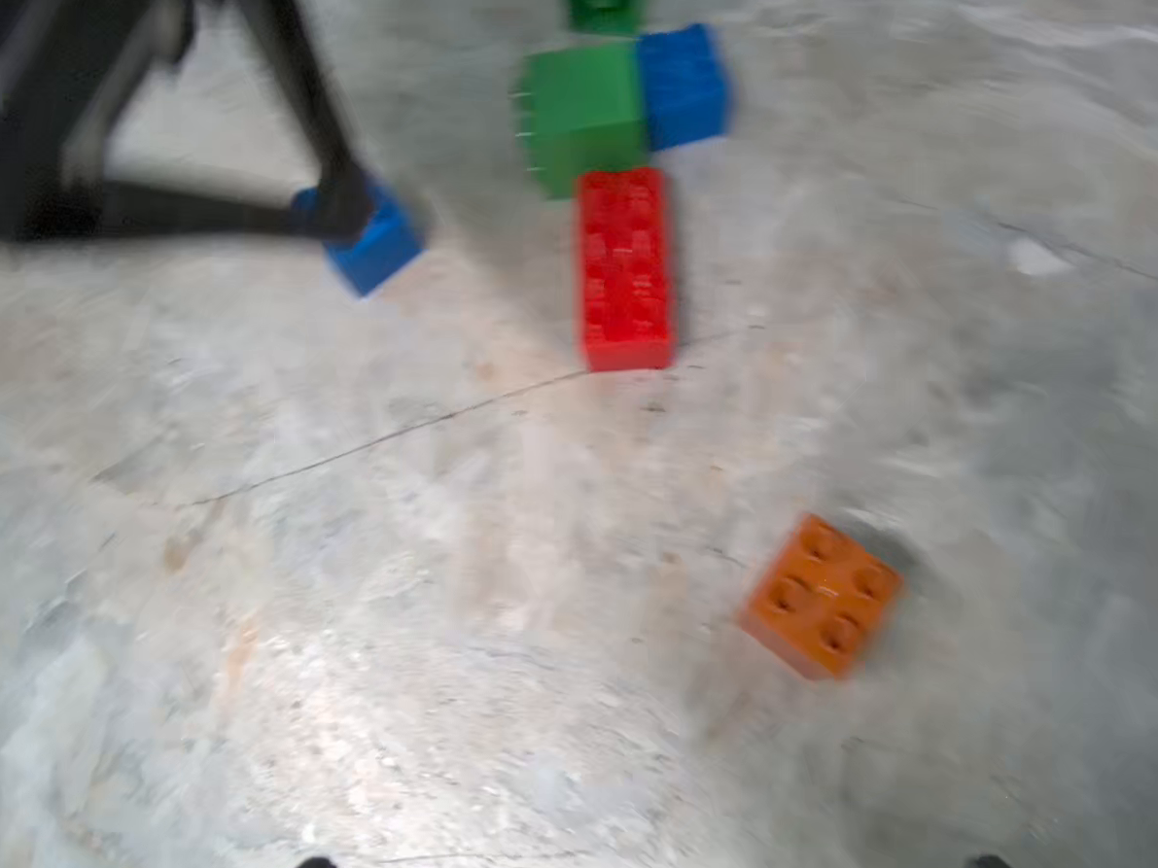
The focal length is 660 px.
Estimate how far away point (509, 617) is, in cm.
21.8
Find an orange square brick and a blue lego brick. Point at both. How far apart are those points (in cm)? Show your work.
Orange square brick: at (826, 591), depth ~ 18.0 cm
Blue lego brick: at (684, 81), depth ~ 24.5 cm
Gap in the image plane ~ 17.4 cm
Depth gap = 24.5 - 18.0 = 6.5 cm
Straight-line distance = sqrt(gap in the image plane**2 + depth gap**2) = sqrt(17.4**2 + 6.5**2) = 18.6 cm
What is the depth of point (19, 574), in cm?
22.8
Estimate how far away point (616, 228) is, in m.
0.235
